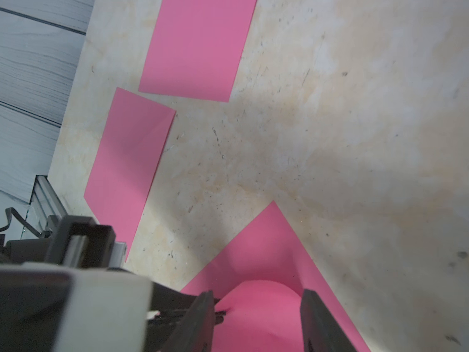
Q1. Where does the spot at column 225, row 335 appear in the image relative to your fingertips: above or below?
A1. The spot at column 225, row 335 appears below the fingertips in the image.

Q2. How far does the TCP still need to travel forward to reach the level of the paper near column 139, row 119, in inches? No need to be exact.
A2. Approx. 9in.

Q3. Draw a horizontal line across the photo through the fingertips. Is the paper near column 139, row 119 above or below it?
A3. In the photo, the paper near column 139, row 119 is above the fingertips.

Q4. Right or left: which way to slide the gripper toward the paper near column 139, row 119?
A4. Pretty sure it's left.

